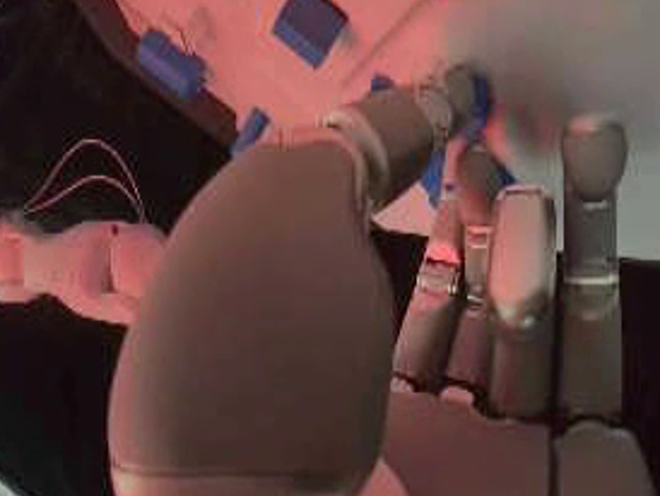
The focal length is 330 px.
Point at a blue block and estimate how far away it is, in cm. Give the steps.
Location: (309, 20)
Opposite edges: (285, 6), (333, 42)
Size in the image = sqrt((333 - 285)^2 + (42 - 6)^2) = 60 px
Real size: about 2.0 cm
Depth = focal length * real size / size in the image = 330 * 2.0 / 60 = 11.0 cm
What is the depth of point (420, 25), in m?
0.113
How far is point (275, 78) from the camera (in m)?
0.207
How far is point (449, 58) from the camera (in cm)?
11.9
